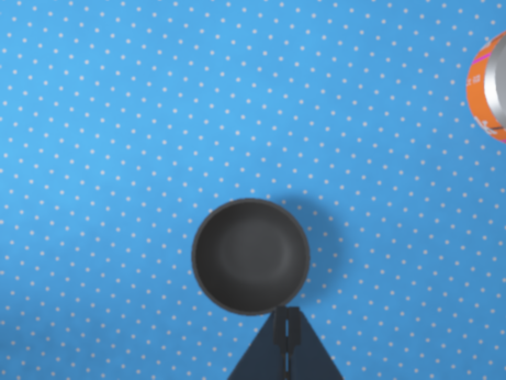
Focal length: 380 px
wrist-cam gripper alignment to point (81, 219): Left by 16 centimetres, then up by 1 centimetre
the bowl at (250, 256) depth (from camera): 28 centimetres
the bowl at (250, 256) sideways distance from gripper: Left by 3 centimetres
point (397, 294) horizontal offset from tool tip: Right by 8 centimetres
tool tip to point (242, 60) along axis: 14 centimetres
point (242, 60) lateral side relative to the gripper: Left
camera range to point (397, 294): 29 centimetres
